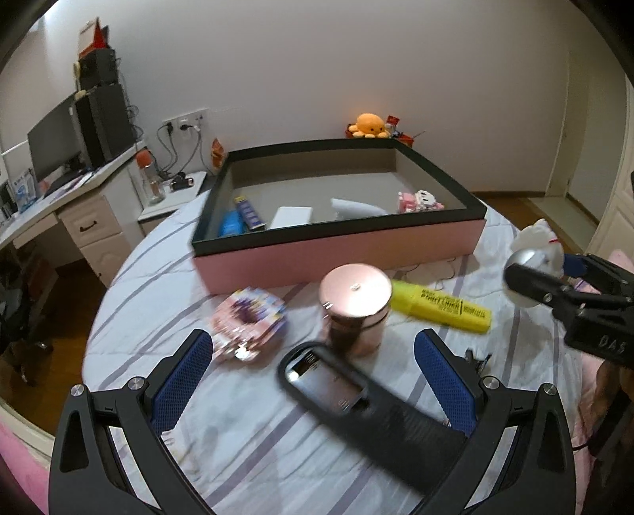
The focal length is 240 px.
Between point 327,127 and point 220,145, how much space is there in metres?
0.58

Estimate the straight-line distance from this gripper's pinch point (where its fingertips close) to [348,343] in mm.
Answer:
38

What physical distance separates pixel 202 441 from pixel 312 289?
0.15m

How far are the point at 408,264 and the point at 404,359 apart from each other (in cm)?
9.8

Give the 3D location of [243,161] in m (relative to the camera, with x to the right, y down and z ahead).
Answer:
(-0.105, -0.153, 0.345)

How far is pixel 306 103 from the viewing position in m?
1.08

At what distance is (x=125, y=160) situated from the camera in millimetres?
789

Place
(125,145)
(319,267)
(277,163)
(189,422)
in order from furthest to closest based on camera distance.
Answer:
(125,145) > (277,163) > (319,267) > (189,422)

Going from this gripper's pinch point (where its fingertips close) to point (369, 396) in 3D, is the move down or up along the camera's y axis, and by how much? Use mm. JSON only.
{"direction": "down", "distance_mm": 43}

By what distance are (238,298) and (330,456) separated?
128 mm

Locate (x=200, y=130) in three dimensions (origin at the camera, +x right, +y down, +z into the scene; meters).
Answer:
(-0.574, -0.675, 1.043)

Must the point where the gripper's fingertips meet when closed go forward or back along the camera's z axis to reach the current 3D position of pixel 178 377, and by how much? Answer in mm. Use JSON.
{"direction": "back", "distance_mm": 59}

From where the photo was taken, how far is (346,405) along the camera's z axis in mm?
124

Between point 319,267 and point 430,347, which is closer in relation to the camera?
point 430,347

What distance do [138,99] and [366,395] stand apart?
57.95 inches

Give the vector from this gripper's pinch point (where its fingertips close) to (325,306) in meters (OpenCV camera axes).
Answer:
(0.008, -0.008, 0.011)

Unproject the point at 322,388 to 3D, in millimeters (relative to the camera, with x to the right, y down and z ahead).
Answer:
(7, 79, 137)

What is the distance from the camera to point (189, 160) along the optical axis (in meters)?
1.13

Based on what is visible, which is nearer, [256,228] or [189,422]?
[189,422]

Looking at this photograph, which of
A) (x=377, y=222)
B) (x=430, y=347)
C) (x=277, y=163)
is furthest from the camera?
(x=277, y=163)

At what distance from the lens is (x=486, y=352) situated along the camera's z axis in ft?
0.48

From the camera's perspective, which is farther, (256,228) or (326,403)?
(256,228)

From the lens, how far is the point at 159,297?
0.674 ft

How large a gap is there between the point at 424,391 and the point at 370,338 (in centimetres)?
5.5

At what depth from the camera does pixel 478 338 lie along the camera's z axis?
6.17 inches

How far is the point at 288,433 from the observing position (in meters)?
0.12

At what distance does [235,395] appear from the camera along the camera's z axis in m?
0.14
